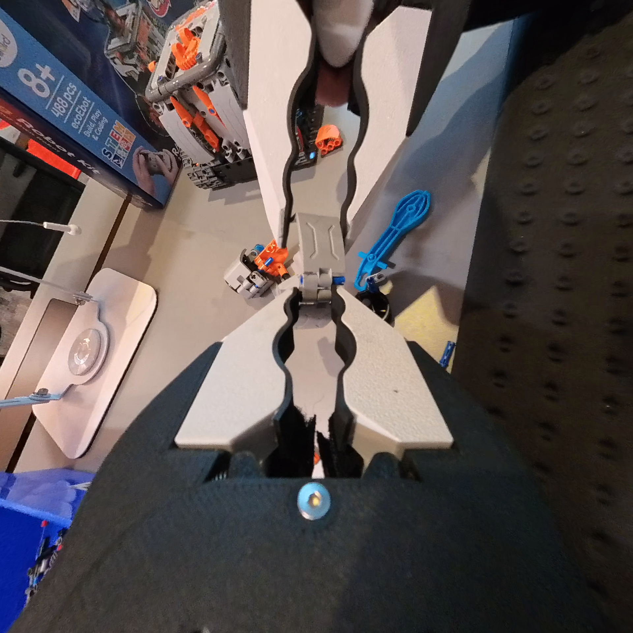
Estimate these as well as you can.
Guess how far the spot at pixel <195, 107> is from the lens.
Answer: The camera depth at the spot at pixel <195, 107> is 25.2cm.
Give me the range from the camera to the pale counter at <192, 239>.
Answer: From the viewpoint of this photo, the pale counter at <192, 239> is 34.2cm away.
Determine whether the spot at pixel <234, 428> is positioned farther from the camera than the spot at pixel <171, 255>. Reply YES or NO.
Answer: NO.
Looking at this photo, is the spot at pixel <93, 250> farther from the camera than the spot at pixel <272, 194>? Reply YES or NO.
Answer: YES.
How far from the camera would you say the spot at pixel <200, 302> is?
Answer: The distance from the camera to the spot at pixel <200, 302> is 30.5cm.
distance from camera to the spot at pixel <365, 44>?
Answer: The range from the camera to the spot at pixel <365, 44> is 10.7cm.
